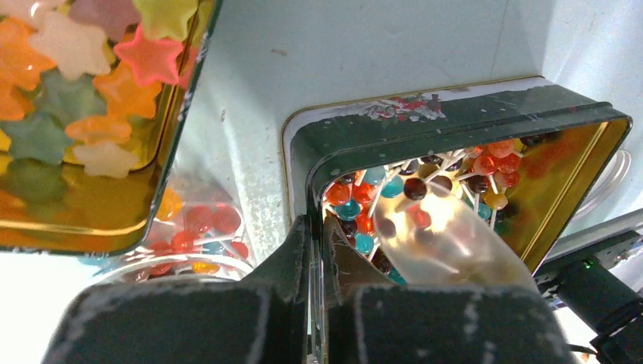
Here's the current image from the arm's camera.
### ok so the spot at (515,79) and the spot at (333,123), which one is further away from the camera in this shot
the spot at (515,79)

### ok so the spot at (225,261) and the spot at (61,167), which one is further away from the camera in this shot
the spot at (225,261)

### ok so the spot at (130,68) and the spot at (411,86), which one is further away from the camera in this shot
the spot at (411,86)

